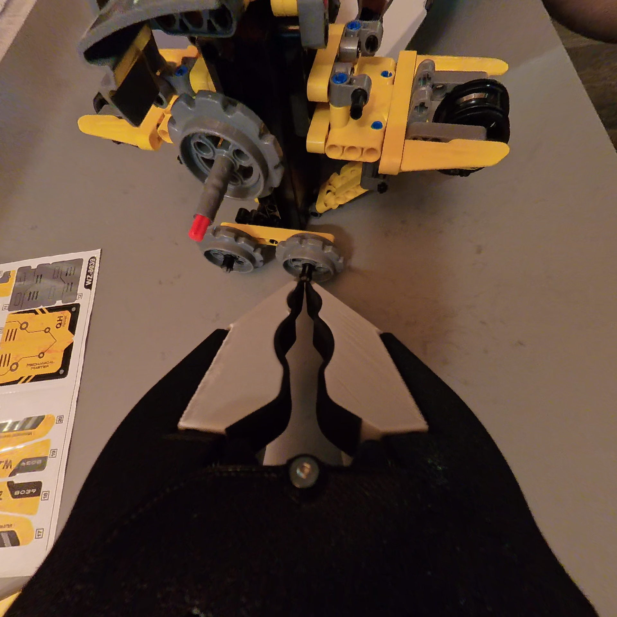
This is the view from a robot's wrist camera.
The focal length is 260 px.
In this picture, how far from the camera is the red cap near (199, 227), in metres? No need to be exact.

0.09 m

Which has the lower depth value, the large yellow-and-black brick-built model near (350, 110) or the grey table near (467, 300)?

The large yellow-and-black brick-built model

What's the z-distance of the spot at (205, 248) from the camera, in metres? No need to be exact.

0.15 m

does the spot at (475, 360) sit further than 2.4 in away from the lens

Yes

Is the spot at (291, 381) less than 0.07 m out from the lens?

No

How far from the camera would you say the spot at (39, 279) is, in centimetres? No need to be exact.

19 cm

